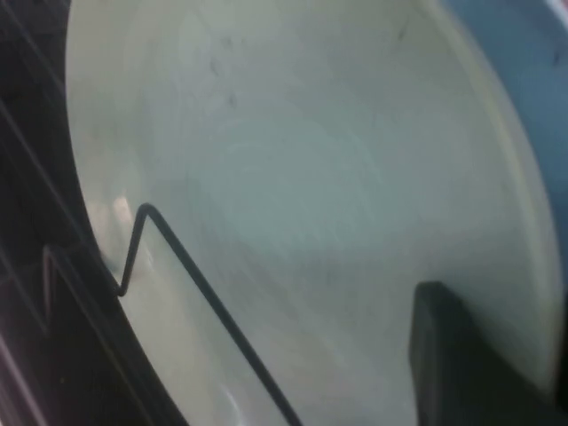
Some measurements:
For this image, determine the depth of the spot at pixel (17, 388). Measure in centimetres.
20.4 centimetres
Tell me how far it is between the spot at pixel (66, 343) and the spot at pixel (45, 269). Measure in centimetres.
3.2 centimetres
Tell me the distance from the viewpoint to the spot at pixel (112, 367). Measure in centimetres.
21.4 centimetres
How far does the spot at pixel (47, 366) lie from the point of view of this shot (centimetres)?
20.7 centimetres
Along the viewing direction, how far away is the spot at pixel (34, 330) (centimetres)?
21.0 centimetres
